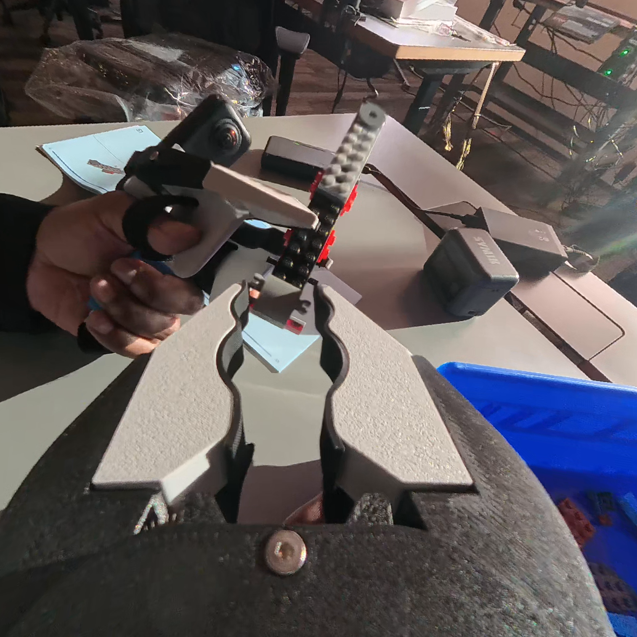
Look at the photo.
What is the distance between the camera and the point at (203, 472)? Its depth is about 6.5 cm.
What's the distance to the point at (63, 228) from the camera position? Maybe 18.9 cm.
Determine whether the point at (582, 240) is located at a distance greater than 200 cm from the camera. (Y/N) Y.
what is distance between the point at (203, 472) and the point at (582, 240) Estimated: 295.9 cm.
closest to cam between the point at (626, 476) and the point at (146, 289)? The point at (146, 289).
